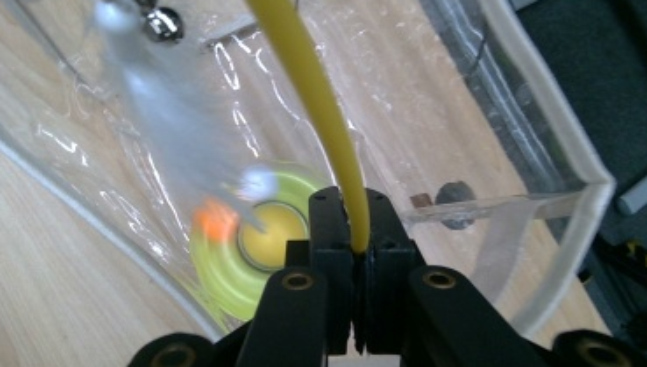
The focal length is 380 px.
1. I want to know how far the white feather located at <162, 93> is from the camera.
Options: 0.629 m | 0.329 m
0.329 m
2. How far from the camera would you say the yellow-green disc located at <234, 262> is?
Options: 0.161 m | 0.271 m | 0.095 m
0.271 m
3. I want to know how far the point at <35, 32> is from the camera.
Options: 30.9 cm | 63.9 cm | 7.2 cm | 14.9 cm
30.9 cm
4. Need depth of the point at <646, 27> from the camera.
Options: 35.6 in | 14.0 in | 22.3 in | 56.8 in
56.8 in
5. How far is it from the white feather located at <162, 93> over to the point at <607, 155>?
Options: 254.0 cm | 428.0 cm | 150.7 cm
150.7 cm
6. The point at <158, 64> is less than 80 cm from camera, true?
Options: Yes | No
Yes
